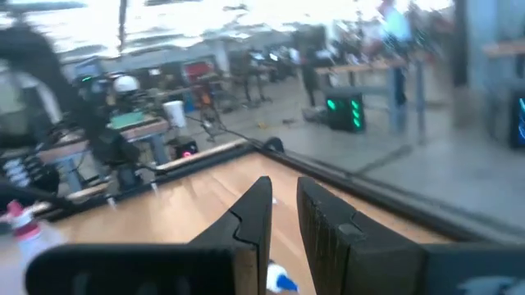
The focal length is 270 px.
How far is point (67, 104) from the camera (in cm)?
56.2
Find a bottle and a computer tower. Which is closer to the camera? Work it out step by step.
Bottle: pixel (280, 283), depth ≈ 29.6 cm
Computer tower: pixel (345, 111), depth ≈ 342.0 cm
Depths: 29.6 < 342.0
Answer: bottle
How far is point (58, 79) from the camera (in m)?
0.529
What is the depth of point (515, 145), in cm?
222.9
